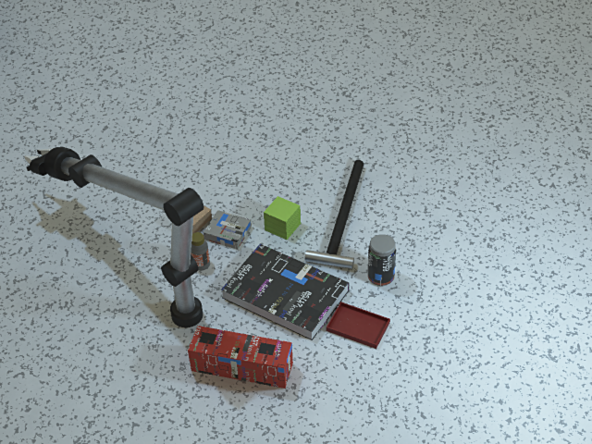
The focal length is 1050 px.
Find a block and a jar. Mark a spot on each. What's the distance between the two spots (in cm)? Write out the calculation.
Block: pixel (282, 217), depth ≈ 243.0 cm
Jar: pixel (381, 260), depth ≈ 229.3 cm
Offset across the image ≈ 23.6 cm
Depth offset = 243.0 - 229.3 = 13.7 cm
Straight-line distance = sqrt(offset across the image^2 + depth offset^2) = sqrt(23.6^2 + 13.7^2) = 27.3 cm
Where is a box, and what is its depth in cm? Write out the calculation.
Pixel: (228, 229)
Edge pixels: (209, 224), (245, 235)
Size in pixels = sqrt((245 - 209)^2 + (235 - 224)^2) = 38 px
Actual size ≈ 9.2 cm
Distance = focal length * actual size / size in pixels = 1050 * 9.2 / 38 = 254.2 cm
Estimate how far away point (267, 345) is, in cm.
216.3
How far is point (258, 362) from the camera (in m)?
2.13
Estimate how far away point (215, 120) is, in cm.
277.0
